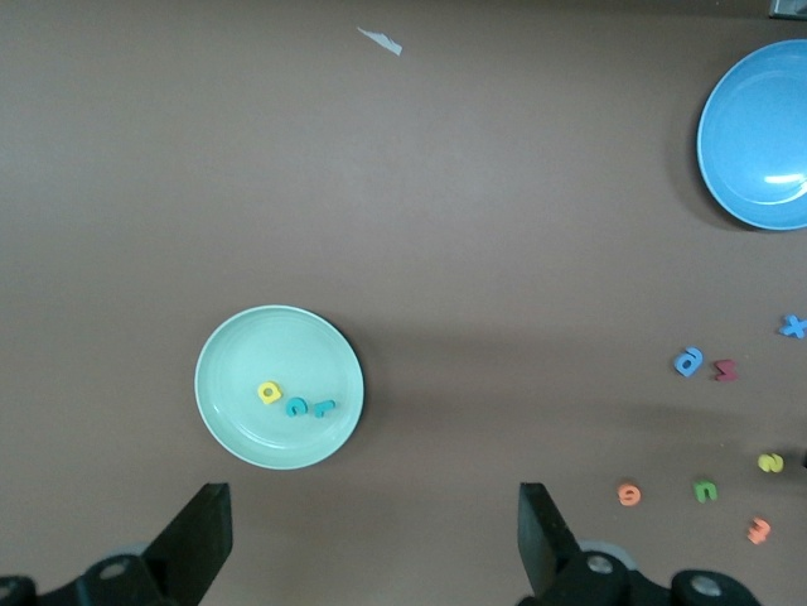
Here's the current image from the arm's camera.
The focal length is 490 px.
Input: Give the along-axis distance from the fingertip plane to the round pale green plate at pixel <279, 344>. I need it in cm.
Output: Looks like 41.9 cm.
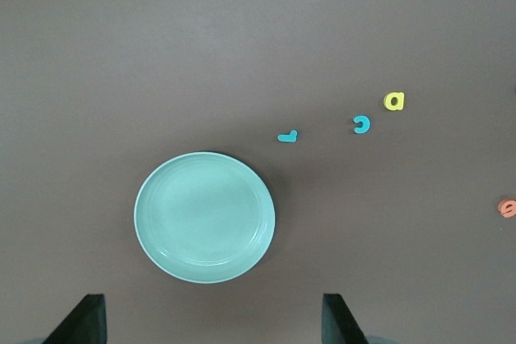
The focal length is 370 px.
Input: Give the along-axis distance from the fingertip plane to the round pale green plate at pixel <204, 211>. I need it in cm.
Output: Looks like 37.0 cm.
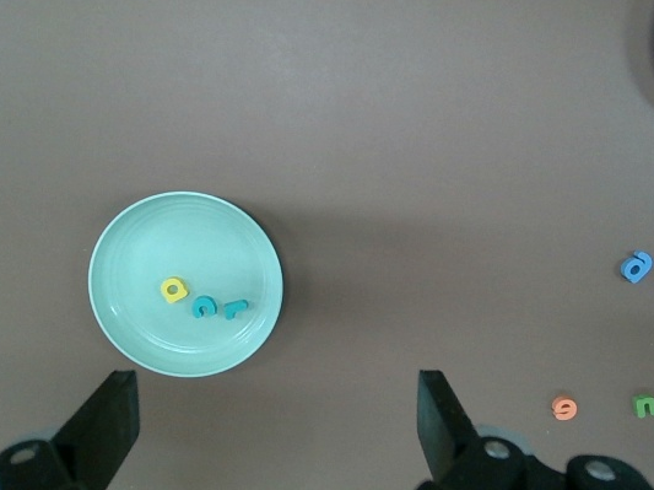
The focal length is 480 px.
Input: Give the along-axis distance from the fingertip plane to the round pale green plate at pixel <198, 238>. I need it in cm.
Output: Looks like 33.6 cm.
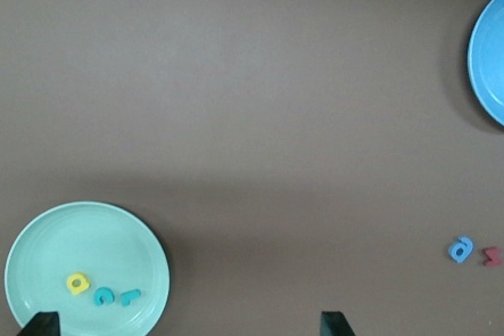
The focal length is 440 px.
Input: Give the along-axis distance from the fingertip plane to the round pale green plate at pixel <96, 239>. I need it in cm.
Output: Looks like 38.4 cm.
